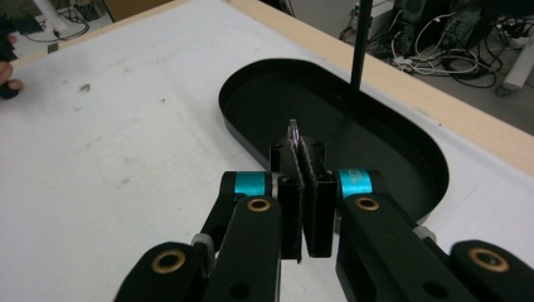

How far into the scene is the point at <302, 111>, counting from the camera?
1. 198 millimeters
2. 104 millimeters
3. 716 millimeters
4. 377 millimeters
4. 377 millimeters
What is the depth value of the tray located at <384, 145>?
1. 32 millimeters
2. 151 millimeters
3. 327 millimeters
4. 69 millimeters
3. 327 millimeters
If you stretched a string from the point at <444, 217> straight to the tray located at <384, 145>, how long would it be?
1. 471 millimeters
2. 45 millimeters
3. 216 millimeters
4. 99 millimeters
4. 99 millimeters
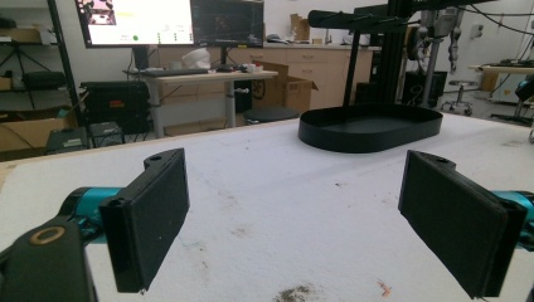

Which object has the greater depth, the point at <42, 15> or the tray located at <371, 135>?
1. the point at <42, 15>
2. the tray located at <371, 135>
1. the point at <42, 15>
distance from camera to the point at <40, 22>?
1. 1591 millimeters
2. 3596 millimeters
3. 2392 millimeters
3. 2392 millimeters
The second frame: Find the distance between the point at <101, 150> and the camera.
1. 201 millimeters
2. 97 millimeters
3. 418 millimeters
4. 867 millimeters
3. 418 millimeters
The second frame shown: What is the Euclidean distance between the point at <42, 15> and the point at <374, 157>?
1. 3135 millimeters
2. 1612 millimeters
1. 3135 millimeters
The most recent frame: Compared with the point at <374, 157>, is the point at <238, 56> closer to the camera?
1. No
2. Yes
1. No
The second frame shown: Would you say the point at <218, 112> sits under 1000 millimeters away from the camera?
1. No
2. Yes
1. No
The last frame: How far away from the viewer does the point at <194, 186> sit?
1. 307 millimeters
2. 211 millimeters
1. 307 millimeters
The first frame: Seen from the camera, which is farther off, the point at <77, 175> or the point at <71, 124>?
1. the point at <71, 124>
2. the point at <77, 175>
1. the point at <71, 124>
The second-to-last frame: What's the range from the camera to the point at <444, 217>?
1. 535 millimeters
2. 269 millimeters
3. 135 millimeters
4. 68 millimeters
2. 269 millimeters
